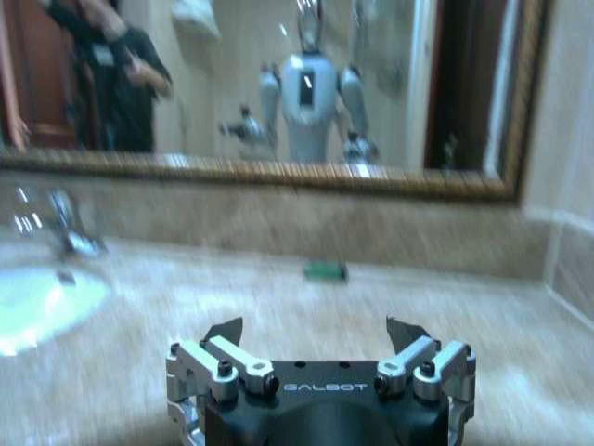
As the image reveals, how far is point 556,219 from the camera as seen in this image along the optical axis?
0.636 metres

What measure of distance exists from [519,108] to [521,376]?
0.408 m

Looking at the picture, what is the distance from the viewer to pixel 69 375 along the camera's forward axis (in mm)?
419

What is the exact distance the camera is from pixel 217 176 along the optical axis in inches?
28.77

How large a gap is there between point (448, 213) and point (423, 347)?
0.593 metres

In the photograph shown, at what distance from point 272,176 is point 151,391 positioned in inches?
16.61

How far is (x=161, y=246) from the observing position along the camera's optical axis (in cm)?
79.9

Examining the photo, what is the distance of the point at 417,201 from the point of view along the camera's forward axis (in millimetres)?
670

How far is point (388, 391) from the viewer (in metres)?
0.118

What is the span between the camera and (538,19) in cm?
58.9

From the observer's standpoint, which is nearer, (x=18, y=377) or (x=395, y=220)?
(x=18, y=377)

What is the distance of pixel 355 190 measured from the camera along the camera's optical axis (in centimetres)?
69.0

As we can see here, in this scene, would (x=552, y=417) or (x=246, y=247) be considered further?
(x=246, y=247)

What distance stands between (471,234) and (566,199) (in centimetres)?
19.5

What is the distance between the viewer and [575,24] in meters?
0.593

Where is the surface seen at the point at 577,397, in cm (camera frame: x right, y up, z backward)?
(37.8, -17.1, -40.9)

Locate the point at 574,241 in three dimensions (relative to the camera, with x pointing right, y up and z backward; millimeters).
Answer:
(558, -17, -609)

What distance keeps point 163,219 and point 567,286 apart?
0.929 metres

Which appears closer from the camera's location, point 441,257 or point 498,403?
point 498,403

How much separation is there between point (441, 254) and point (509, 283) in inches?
6.13

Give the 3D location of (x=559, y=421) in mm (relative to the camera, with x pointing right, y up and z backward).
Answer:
(324, -179, -374)
